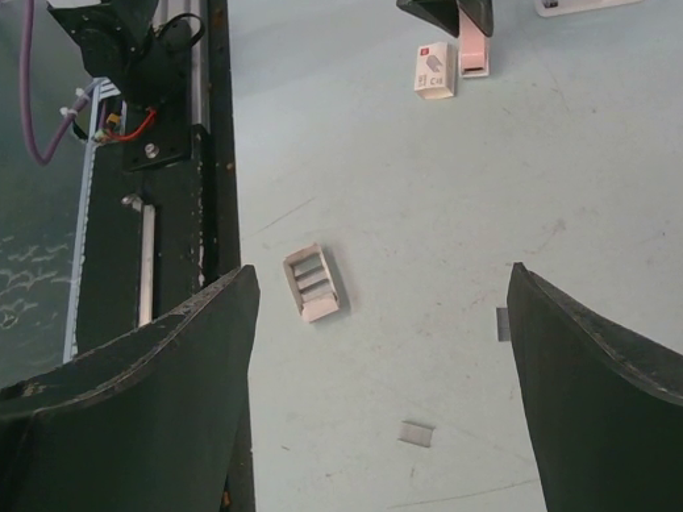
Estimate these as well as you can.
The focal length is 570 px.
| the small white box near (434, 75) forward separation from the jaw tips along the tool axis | 35.1 cm |
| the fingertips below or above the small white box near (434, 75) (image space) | below |
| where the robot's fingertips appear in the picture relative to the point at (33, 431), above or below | above |
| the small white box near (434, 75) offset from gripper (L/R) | right by 4.6 cm |
